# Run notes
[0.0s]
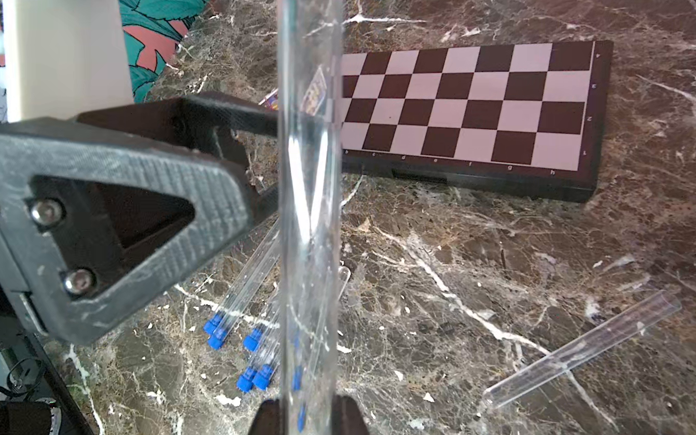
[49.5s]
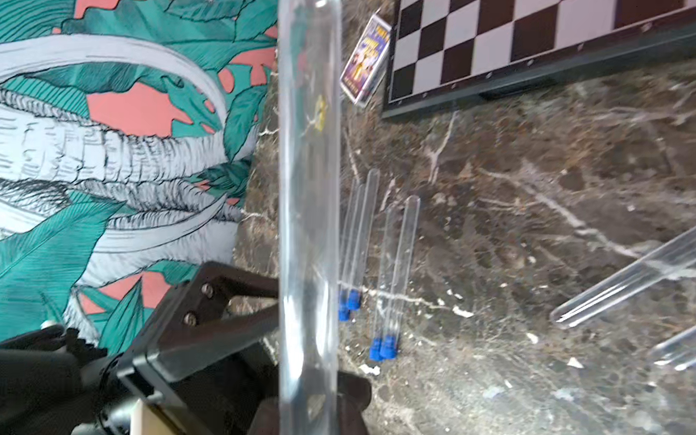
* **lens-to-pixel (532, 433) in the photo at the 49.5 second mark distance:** 276 millimetres
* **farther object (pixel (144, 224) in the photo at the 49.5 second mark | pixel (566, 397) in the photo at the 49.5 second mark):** Pixel (144, 224) in the photo at the 49.5 second mark
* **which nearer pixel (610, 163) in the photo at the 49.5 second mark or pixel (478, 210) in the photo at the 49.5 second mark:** Pixel (610, 163) in the photo at the 49.5 second mark
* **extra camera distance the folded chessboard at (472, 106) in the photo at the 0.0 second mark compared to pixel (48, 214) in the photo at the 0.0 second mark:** 281 millimetres
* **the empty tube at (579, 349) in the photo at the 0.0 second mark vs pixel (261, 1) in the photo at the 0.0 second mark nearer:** The empty tube at (579, 349) in the photo at the 0.0 second mark
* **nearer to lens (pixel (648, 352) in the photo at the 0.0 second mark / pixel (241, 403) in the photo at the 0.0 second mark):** Pixel (648, 352) in the photo at the 0.0 second mark
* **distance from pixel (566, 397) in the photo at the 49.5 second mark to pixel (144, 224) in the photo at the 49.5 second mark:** 712 millimetres
